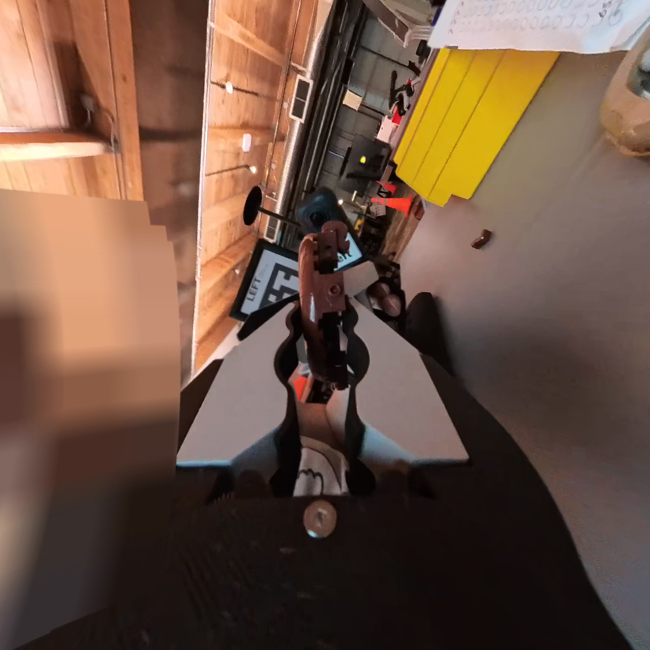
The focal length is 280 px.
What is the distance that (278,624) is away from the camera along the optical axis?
3.9cm

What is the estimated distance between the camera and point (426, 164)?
1.086 feet

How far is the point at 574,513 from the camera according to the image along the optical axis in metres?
0.110

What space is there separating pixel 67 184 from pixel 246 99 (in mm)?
3634

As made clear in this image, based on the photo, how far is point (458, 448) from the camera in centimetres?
6.6

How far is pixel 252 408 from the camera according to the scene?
0.076 m

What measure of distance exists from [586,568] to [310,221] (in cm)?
29.1

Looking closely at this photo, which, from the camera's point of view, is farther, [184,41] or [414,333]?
[184,41]

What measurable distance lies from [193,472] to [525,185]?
1.013 feet

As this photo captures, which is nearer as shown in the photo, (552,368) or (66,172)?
(552,368)

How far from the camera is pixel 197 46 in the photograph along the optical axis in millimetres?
2218

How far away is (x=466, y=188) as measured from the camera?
0.343m

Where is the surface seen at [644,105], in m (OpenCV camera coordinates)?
(0.138, -0.094, 0.120)

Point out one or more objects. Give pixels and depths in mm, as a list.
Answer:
- yellow bin [467,111]: 301 mm

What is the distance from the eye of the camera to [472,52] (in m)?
0.275

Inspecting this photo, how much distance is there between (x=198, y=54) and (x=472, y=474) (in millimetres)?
3276

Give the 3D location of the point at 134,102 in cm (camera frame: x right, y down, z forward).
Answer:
(-165.4, -192.5, 242.4)

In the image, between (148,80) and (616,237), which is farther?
(148,80)
